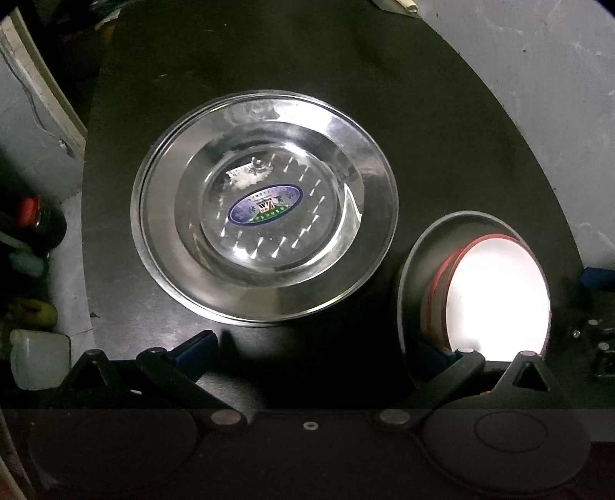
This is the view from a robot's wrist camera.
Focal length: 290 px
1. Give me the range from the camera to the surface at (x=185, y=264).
153mm
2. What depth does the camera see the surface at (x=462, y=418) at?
51mm
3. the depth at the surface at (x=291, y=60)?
236mm
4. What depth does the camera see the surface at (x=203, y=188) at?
176mm
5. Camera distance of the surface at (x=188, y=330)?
165mm
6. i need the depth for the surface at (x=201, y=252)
166mm
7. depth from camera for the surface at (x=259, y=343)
169mm
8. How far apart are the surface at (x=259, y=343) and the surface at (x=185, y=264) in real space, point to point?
65mm
